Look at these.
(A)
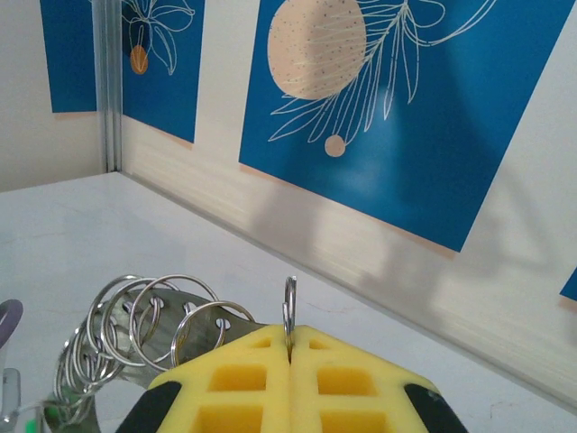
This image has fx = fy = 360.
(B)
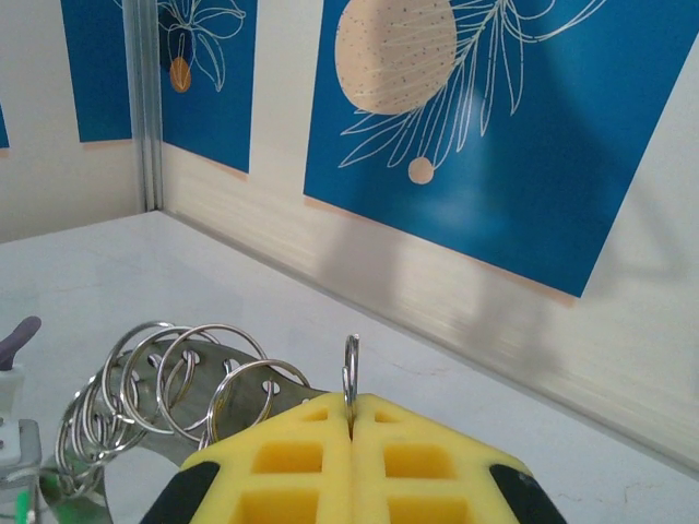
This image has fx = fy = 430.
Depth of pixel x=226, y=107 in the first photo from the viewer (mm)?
664 mm
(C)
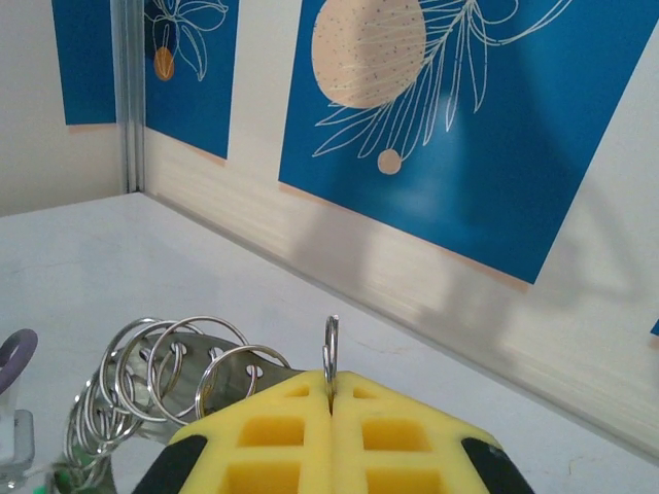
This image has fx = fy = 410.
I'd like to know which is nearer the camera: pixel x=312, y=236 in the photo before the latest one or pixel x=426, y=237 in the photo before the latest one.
pixel x=426, y=237 in the photo before the latest one
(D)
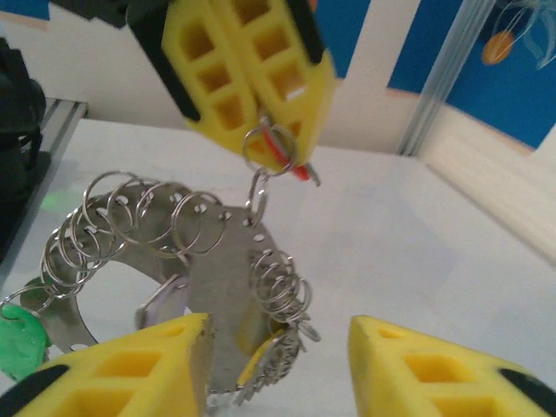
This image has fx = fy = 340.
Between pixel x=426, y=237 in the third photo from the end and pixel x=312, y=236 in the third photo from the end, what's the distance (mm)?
199 mm
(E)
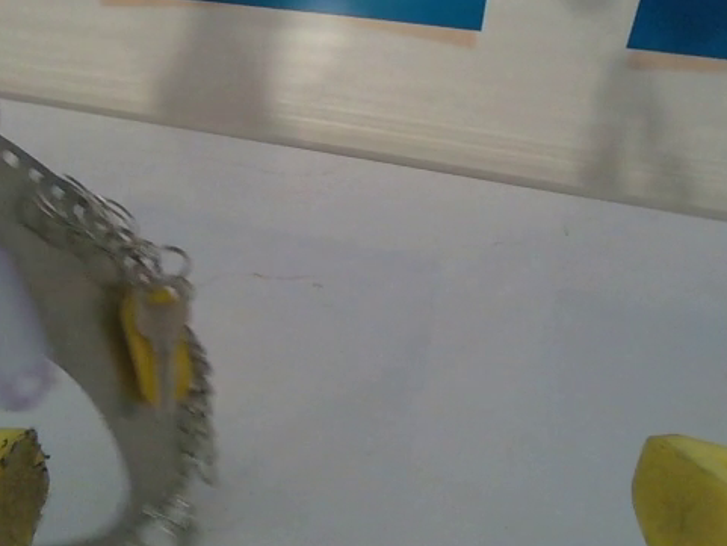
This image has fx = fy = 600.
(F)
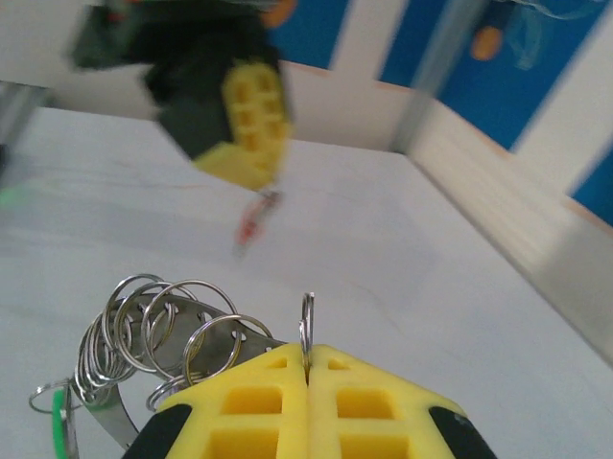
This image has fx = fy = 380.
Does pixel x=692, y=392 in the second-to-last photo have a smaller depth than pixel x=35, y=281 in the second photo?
yep
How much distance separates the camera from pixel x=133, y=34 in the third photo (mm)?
766 mm
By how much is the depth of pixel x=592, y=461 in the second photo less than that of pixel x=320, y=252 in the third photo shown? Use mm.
229 mm
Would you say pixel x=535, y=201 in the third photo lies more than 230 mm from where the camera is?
yep
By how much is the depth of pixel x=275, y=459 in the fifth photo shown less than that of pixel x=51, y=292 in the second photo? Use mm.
286 mm
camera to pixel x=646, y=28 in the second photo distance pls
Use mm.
389 mm
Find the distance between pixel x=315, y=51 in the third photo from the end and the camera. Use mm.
102 mm
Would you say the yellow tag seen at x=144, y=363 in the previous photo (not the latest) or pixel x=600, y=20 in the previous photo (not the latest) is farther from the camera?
pixel x=600, y=20 in the previous photo (not the latest)
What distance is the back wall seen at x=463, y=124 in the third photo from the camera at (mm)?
490 mm
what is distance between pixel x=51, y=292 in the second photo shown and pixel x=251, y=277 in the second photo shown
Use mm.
268 mm
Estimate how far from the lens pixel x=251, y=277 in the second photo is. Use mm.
677 mm
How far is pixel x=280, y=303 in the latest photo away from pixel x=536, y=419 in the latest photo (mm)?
289 mm
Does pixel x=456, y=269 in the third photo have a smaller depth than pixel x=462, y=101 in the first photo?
nope
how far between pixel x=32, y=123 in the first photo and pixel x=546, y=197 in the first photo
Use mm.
914 mm
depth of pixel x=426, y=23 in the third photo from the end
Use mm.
699 mm
